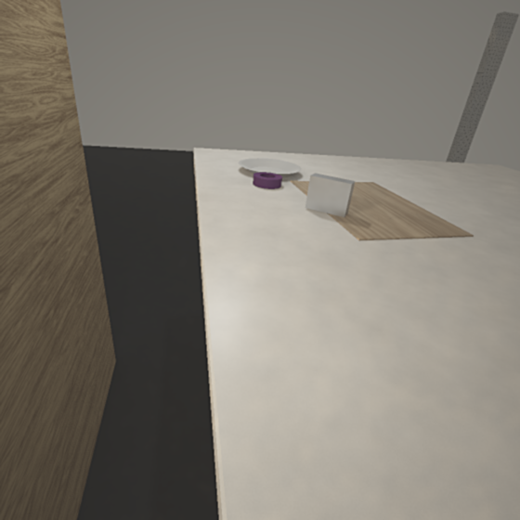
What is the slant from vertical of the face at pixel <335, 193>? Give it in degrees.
0°
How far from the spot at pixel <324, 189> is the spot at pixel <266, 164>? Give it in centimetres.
31cm
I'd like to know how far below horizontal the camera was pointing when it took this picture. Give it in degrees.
28°
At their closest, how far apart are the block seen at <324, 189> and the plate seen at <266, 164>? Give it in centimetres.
15cm
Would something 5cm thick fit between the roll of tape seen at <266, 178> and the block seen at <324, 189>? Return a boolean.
true
